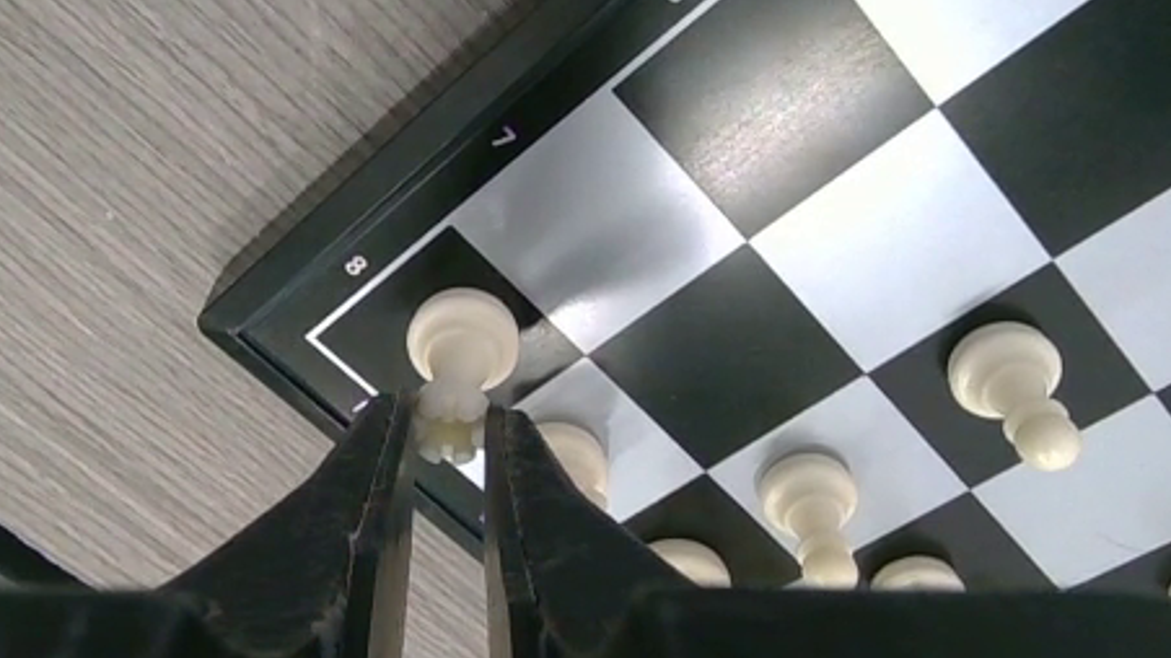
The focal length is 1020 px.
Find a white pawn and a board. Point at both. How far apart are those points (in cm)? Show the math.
White pawn: pixel (1006, 363), depth ~ 15.0 cm
Board: pixel (923, 71), depth ~ 13.6 cm
Gap in the image plane ~ 4.4 cm
Depth gap = 15.0 - 13.6 = 1.4 cm
Straight-line distance = sqrt(gap in the image plane**2 + depth gap**2) = sqrt(4.4**2 + 1.4**2) = 4.6 cm
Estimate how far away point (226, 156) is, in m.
0.170
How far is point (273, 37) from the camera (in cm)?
15.9
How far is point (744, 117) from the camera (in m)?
0.141
